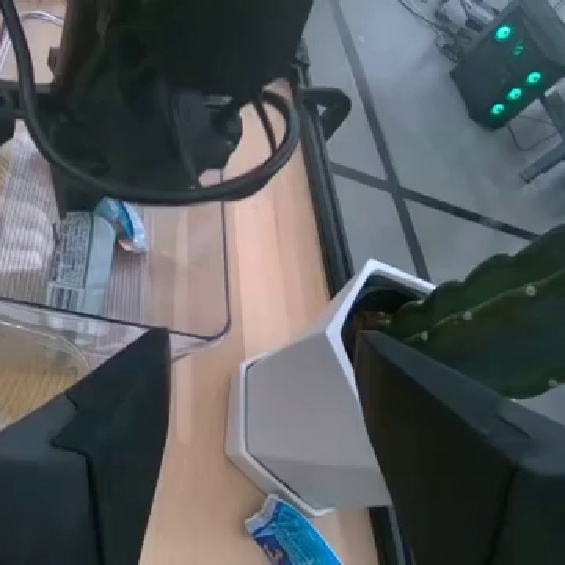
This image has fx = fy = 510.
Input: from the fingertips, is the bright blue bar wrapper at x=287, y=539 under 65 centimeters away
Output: yep
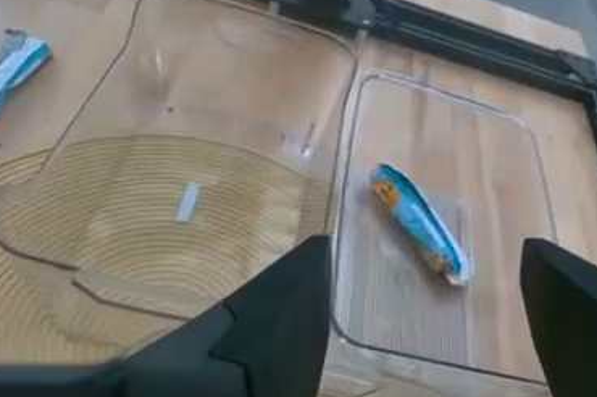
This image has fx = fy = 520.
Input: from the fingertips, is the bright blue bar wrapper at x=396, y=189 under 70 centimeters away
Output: yep
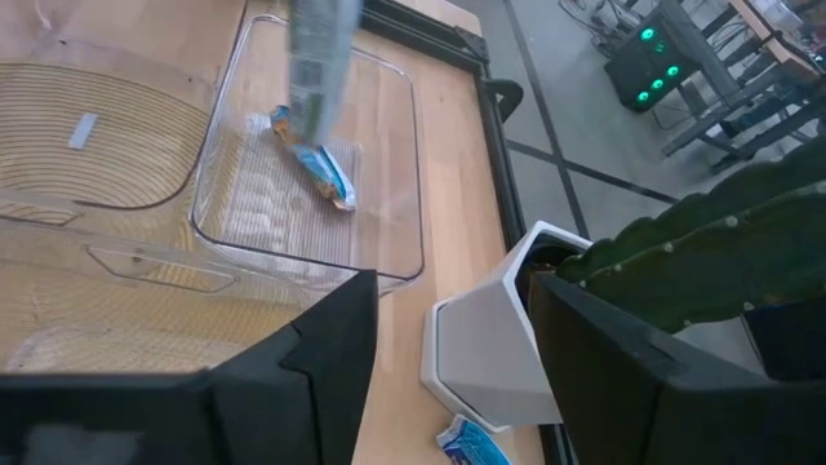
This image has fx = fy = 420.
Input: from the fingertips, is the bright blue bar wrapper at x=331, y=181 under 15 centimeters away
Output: nope
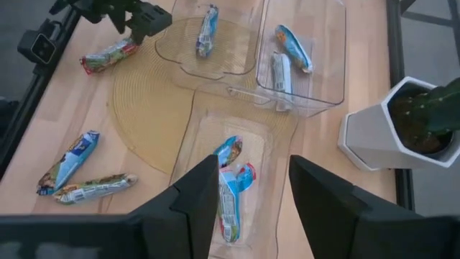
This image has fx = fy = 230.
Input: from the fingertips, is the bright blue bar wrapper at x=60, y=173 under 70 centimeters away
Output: yep
